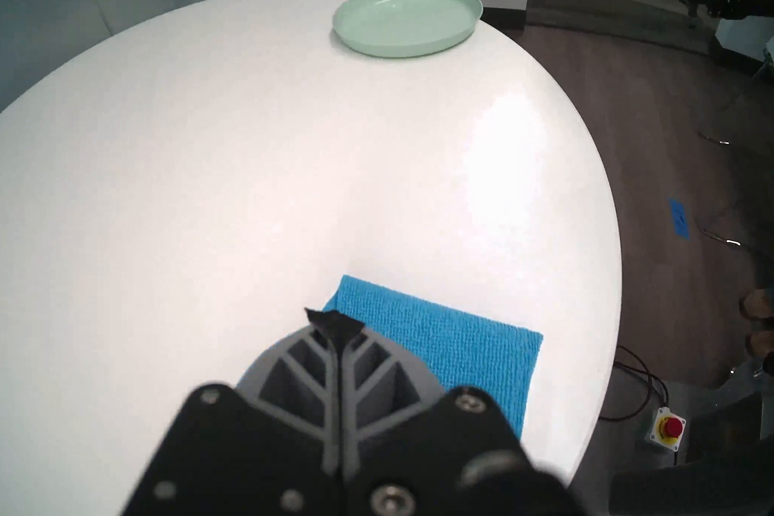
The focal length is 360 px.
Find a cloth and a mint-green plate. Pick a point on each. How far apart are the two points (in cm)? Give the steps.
Cloth: at (487, 354), depth ~ 18.5 cm
Mint-green plate: at (407, 19), depth ~ 45.1 cm
Gap in the image plane ~ 33.6 cm
Depth gap = 45.1 - 18.5 = 26.6 cm
Straight-line distance = sqrt(gap in the image plane**2 + depth gap**2) = sqrt(33.6**2 + 26.6**2) = 42.9 cm
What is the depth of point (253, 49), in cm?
47.4
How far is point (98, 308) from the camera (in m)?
0.27
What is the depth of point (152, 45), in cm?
55.7
